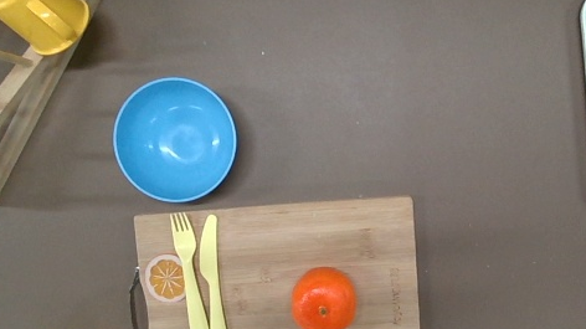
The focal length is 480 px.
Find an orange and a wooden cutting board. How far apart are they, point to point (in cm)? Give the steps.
Orange: at (323, 297), depth ≈ 51.3 cm
Wooden cutting board: at (364, 236), depth ≈ 56.4 cm
Offset across the image ≈ 7.7 cm
Depth offset = 56.4 - 51.3 = 5.1 cm
Total distance = sqrt(offset across the image^2 + depth offset^2) = sqrt(7.7^2 + 5.1^2) = 9.2 cm
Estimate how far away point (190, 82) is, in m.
0.516
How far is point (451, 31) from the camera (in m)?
0.560
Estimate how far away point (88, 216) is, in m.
0.582
